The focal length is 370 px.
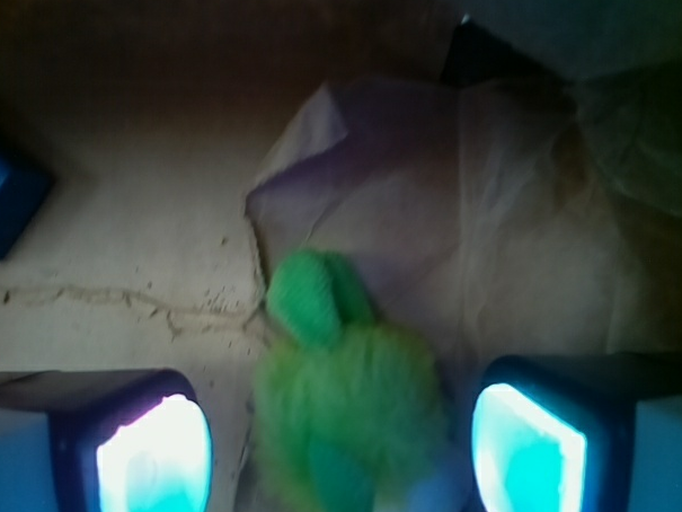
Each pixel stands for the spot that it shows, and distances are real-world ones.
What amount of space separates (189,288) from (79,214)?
3.7 cm

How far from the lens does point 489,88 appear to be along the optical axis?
97 millimetres

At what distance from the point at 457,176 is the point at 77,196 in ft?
0.342

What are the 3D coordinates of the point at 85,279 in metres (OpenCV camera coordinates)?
(-0.070, 0.006, 0.097)

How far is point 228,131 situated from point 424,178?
0.056 m

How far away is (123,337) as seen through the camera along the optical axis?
0.097 meters

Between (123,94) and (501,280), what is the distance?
4.56 inches

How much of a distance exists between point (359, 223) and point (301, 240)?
16 mm

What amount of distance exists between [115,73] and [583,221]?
13.3 centimetres

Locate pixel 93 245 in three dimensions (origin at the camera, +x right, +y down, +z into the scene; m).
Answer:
(-0.068, -0.003, 0.098)

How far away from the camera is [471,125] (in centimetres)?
9.9

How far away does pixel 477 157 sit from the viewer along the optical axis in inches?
3.85

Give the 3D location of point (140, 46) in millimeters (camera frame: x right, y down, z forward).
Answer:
(-58, -61, 102)

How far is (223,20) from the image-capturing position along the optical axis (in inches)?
4.10

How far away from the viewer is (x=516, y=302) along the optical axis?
0.095 m

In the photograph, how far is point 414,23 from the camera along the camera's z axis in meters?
0.098

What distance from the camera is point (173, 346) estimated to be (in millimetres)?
99

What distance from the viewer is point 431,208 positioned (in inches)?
3.91
